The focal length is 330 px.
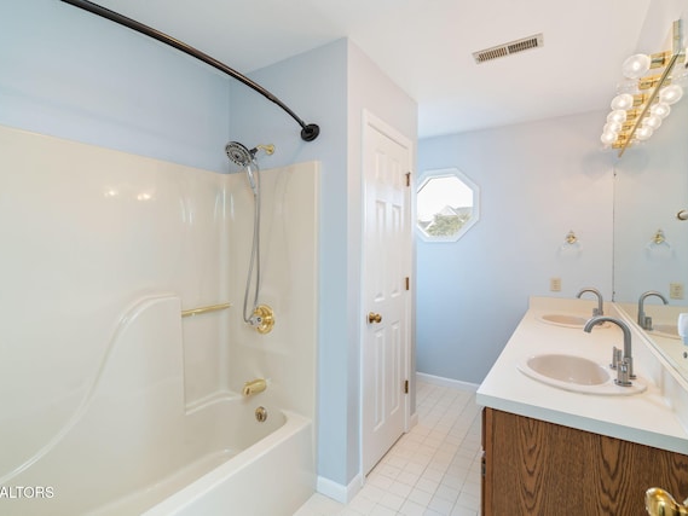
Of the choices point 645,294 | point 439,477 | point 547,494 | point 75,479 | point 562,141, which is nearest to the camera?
point 547,494

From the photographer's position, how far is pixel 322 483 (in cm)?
183

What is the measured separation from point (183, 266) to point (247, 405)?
95 cm

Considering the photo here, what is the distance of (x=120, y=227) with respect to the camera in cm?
165

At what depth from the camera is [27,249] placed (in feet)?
4.43

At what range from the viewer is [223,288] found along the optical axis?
2.18 meters

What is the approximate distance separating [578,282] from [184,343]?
3.07m

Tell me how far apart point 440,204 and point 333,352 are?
2.23 meters

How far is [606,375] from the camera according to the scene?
147 cm

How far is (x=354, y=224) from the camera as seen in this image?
1.84 meters

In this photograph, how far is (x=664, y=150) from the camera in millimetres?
1470

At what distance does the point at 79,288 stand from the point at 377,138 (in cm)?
178

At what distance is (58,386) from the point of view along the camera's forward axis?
1.42 m

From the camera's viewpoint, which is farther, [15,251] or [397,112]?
[397,112]

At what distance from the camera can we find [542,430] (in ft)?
3.79

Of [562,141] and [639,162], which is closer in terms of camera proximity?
[639,162]

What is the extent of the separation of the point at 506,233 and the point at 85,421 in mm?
3288

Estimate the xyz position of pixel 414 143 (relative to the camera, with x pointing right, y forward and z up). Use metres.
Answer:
(0.53, 2.55, 0.88)

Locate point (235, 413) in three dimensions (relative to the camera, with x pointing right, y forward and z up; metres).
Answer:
(-0.69, 2.07, -0.99)

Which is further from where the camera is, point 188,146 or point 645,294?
point 188,146

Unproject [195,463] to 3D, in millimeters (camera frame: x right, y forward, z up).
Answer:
(-867, 1884, -1194)

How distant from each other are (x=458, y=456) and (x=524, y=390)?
1262 mm

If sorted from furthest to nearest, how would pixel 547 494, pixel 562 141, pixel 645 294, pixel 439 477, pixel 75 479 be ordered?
pixel 562 141, pixel 439 477, pixel 645 294, pixel 75 479, pixel 547 494
